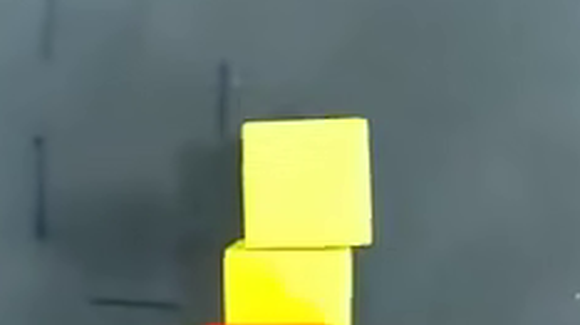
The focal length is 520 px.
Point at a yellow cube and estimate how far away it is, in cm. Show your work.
Location: (308, 164)
Endpoints: (244, 184), (370, 184)
Apparent span = 370 - 244 = 126 px
True span: about 3.0 cm
Depth = focal length * true span / apparent span = 520 * 3.0 / 126 = 12.4 cm
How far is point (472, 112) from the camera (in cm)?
20.9
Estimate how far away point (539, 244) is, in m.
0.203
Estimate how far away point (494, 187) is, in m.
0.206
